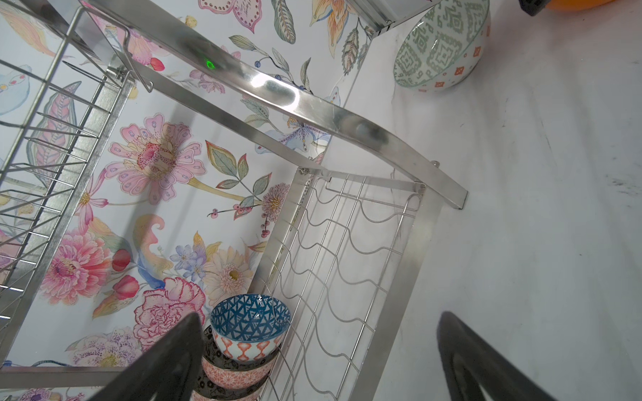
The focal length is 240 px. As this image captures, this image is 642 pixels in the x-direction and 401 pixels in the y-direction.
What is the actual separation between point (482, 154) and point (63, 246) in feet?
2.063

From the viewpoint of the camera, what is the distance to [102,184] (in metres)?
0.412

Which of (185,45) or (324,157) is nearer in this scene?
(185,45)

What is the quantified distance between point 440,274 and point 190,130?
1.544 ft

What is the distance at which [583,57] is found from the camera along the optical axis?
206mm

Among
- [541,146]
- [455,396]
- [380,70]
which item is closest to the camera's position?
[455,396]

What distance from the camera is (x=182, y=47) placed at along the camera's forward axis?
0.155m

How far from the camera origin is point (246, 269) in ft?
1.814

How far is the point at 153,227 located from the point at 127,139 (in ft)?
0.512

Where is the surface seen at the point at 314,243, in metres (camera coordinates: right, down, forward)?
(-0.011, 0.071, 0.431)

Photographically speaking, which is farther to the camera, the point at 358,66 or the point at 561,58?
the point at 358,66

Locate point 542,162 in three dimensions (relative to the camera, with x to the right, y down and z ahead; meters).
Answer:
(0.192, -0.031, 0.207)

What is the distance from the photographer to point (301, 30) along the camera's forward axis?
51.1 centimetres

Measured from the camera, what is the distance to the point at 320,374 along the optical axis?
1.081ft

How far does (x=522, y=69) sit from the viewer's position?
244mm

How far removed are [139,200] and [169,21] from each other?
1.281 feet

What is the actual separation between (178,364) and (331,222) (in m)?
0.339

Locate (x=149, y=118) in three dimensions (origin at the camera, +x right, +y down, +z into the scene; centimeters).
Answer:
(-30.7, -13.7, 42.5)

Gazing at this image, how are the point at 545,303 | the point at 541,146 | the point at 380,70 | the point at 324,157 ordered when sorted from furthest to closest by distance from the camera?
the point at 324,157 > the point at 380,70 > the point at 541,146 > the point at 545,303

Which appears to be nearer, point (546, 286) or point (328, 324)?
point (546, 286)

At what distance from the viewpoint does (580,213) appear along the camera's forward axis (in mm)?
179

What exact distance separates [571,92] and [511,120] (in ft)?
0.144

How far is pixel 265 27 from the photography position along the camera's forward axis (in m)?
0.478
